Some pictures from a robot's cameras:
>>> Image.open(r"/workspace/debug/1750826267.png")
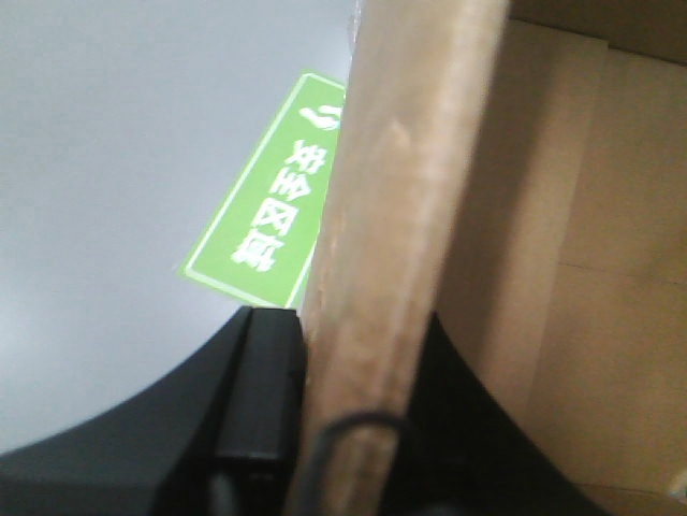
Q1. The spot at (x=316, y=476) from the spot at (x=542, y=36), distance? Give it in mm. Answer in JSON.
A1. {"estimate_mm": 313}

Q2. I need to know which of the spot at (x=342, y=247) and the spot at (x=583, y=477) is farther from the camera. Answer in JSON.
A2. {"estimate": "spot at (x=583, y=477)"}

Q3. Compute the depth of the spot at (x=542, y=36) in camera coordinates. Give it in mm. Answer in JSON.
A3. {"estimate_mm": 315}

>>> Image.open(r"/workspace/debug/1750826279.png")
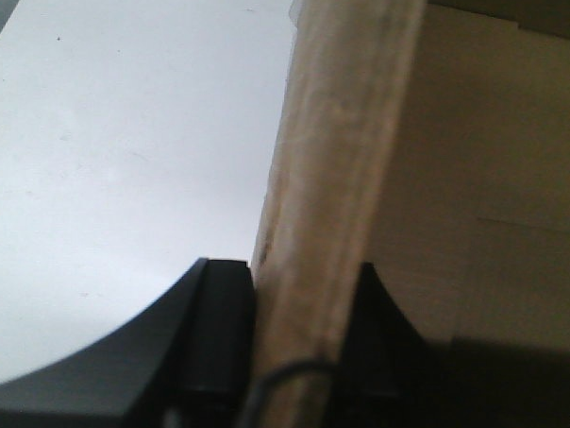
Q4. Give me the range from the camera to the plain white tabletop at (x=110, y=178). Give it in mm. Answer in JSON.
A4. {"estimate_mm": 450}

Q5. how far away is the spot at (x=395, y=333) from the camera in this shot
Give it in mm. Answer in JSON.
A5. {"estimate_mm": 88}

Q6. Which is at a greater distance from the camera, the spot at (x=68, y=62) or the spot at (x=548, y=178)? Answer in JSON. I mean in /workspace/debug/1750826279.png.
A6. {"estimate": "spot at (x=68, y=62)"}

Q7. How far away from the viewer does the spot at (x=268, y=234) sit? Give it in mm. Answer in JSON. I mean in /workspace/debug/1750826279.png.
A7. {"estimate_mm": 107}

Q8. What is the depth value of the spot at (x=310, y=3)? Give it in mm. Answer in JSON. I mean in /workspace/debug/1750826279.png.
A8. {"estimate_mm": 108}

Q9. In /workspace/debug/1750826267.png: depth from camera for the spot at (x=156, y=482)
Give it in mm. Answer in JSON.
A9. {"estimate_mm": 54}

